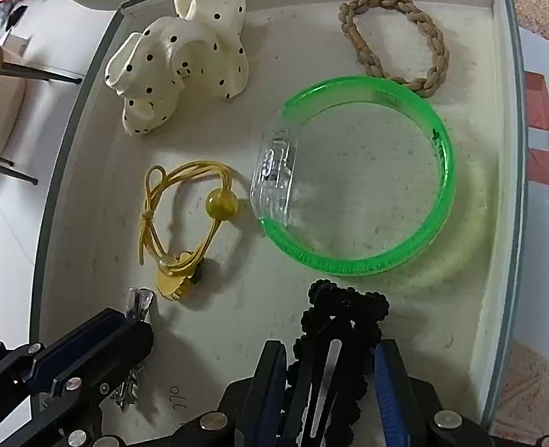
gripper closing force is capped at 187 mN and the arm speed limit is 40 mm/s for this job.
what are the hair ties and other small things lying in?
they're lying in a shallow, light-coloured tray or drawer with raised edges.
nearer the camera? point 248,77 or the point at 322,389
the point at 322,389
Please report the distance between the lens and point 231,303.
148 mm
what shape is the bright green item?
a round ring
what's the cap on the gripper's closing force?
the closing force is capped at 187 mN.
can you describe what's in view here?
a pale tray holds a few small accessories, including a green ring with a clear section, a yellow band with beads, a braided tan loop and a cream spotted fabric piece. there's also a dark bumpy item near the bottom, with black gripper parts reaching in around it and from the left.
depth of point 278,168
141 mm
